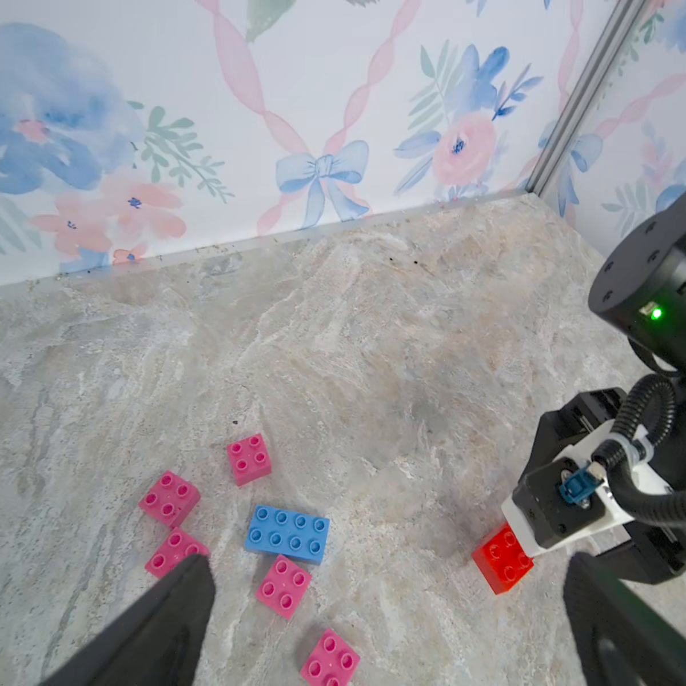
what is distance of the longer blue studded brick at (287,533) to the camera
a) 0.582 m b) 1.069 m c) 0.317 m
c) 0.317 m
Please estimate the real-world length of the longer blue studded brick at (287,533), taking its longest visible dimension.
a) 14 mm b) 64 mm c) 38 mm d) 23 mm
b) 64 mm
